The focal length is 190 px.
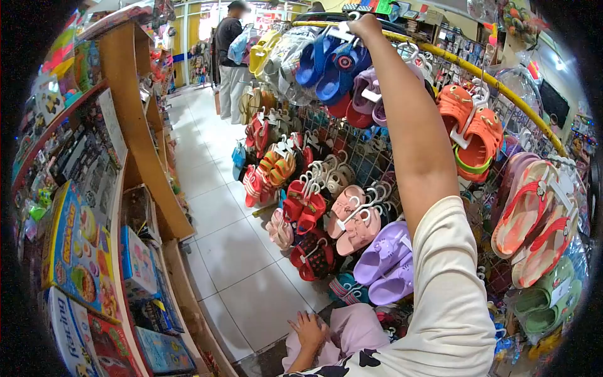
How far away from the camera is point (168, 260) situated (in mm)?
816

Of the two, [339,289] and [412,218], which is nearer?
[412,218]

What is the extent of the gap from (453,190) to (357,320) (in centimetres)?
61.2

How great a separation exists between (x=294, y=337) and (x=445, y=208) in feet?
1.937

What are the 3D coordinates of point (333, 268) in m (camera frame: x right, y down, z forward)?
(0.114, 0.317, 0.789)

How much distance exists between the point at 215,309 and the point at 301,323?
2.107ft

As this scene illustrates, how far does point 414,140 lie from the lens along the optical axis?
0.556ft

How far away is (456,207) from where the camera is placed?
13.7 cm

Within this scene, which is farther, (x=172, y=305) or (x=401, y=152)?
(x=172, y=305)

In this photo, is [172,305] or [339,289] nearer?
[172,305]

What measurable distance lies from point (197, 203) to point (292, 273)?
3.126 ft

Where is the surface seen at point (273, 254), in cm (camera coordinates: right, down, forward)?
(-21.2, 37.4, 116.7)

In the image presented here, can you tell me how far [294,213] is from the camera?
0.728 m

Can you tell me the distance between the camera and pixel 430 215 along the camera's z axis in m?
0.149

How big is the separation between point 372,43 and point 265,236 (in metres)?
1.220

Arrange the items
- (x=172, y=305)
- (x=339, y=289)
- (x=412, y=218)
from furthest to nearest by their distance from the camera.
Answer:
1. (x=339, y=289)
2. (x=172, y=305)
3. (x=412, y=218)

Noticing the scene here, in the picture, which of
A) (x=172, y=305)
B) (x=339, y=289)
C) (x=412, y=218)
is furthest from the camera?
(x=339, y=289)

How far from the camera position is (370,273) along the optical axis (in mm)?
522

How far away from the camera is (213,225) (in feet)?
4.038

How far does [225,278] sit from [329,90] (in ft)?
3.660

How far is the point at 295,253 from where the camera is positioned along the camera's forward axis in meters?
0.944

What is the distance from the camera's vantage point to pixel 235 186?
158.1 cm

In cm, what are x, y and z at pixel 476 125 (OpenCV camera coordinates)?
(30.2, -12.3, 22.4)
